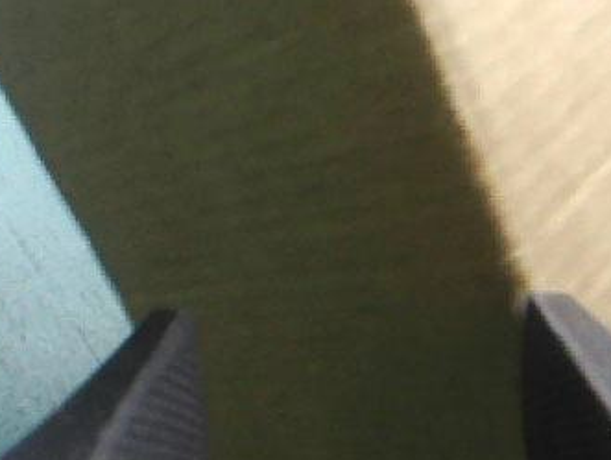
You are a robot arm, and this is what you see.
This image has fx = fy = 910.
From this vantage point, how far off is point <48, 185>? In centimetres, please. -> 48.6 centimetres
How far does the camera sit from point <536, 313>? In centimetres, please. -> 11.1 centimetres
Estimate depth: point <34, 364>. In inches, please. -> 16.3 inches
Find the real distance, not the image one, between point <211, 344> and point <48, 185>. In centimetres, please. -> 34.1 centimetres
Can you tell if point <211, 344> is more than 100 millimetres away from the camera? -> yes
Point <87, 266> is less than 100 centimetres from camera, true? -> yes
